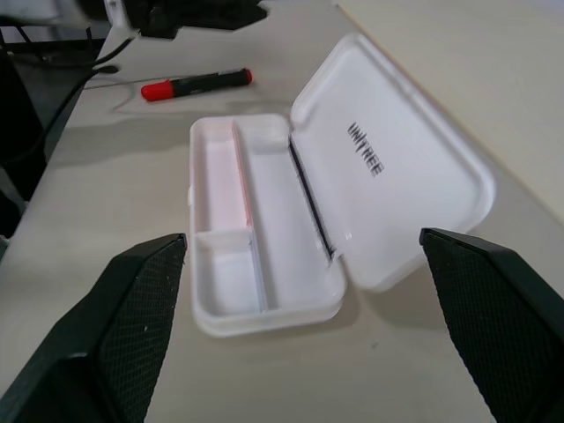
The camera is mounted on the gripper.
Looking at this photo, what's the depth of the red marker seen at 196,85?
Options: 37.2 cm | 76.3 cm
37.2 cm

How much is the distance from the spot at pixel 300,235 to the spot at pixel 133,340?
Options: 5.3 cm | 10.1 cm | 19.2 cm
19.2 cm

Distance from camera to the spot at pixel 165,248: does it exceed 12 cm?
Options: Yes | No
No

Need depth of the spot at pixel 315,188 from the camera.
Options: 26.3 cm | 202.4 cm | 102.5 cm | 51.9 cm
26.3 cm

The spot at pixel 374,131 further away than the spot at pixel 133,340?
Options: No | Yes
Yes

Which lies at a shorter distance from the camera: the spot at pixel 272,348 or the spot at pixel 300,235?
Options: the spot at pixel 300,235 | the spot at pixel 272,348
the spot at pixel 272,348

How long would a straight line from the red marker seen at 196,85 to the spot at pixel 272,348 be?
Options: 16.1 cm | 28.9 cm
28.9 cm

